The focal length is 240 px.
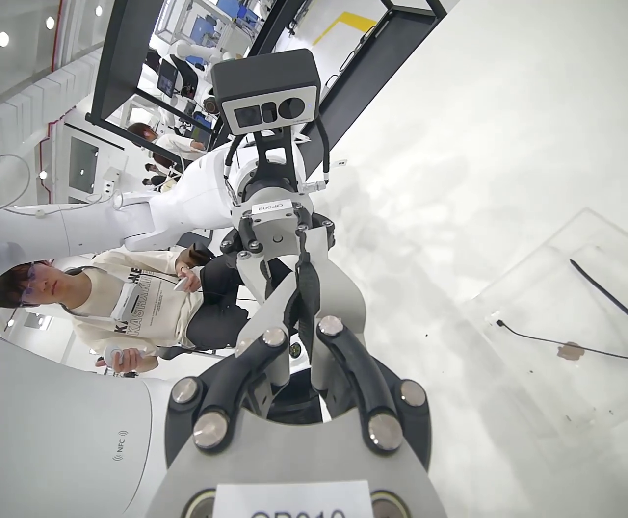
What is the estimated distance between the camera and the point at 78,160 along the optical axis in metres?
2.861

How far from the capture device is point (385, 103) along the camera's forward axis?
1.134 feet

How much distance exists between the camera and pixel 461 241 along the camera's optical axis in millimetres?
213

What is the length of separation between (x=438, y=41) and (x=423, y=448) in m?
0.445

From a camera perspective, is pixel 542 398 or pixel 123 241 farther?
pixel 123 241

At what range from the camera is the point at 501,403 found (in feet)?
0.525

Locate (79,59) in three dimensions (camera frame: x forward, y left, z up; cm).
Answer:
(264.4, 291.3, 259.4)

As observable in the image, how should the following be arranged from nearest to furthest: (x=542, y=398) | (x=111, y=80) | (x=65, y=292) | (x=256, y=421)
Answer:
(x=256, y=421)
(x=542, y=398)
(x=111, y=80)
(x=65, y=292)

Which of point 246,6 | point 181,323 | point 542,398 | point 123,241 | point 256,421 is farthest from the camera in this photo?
point 246,6

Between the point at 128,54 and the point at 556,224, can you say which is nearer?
the point at 556,224

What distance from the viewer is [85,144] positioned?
9.186ft

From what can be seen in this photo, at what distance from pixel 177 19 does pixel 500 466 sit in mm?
4351

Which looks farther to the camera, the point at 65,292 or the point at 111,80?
the point at 65,292

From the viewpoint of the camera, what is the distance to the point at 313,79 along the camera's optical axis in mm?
137

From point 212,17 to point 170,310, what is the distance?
3.971 m

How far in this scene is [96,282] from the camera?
0.727 m

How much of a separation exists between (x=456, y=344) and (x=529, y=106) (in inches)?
8.81

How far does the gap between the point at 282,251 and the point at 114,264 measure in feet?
2.733

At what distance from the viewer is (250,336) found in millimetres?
87

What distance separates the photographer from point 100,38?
9.685 ft

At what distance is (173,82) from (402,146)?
1649 mm

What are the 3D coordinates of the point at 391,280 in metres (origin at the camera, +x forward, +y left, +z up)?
(0.261, -0.093, -0.023)

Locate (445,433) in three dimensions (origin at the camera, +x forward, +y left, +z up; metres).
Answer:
(0.181, -0.110, -0.137)
